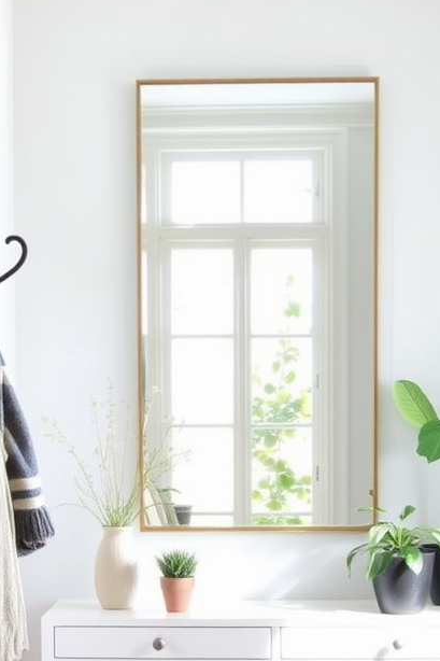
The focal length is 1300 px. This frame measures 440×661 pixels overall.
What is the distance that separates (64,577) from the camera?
12.5 ft

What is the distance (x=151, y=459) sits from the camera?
381 centimetres

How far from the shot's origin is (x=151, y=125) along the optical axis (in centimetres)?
386

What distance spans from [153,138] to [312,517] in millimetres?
1190

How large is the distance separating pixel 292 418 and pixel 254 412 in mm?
110

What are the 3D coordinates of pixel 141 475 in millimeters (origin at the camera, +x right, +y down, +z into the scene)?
(-230, 424, 3800)

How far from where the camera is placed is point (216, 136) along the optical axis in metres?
3.84

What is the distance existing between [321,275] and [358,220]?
192 millimetres

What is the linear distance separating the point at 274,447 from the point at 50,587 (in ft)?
2.58

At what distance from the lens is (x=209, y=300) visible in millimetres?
3804

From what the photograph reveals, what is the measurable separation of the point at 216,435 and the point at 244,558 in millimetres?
371

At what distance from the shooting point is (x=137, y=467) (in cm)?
382

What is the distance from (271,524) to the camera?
3.77 meters

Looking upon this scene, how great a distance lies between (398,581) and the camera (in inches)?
136

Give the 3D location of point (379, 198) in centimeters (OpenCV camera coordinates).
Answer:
(46, -37, 383)

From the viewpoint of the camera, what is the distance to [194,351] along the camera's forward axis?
3.81 metres

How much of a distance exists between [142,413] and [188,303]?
1.15ft

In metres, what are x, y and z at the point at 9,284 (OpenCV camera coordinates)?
(-0.61, -0.13, 3.82)
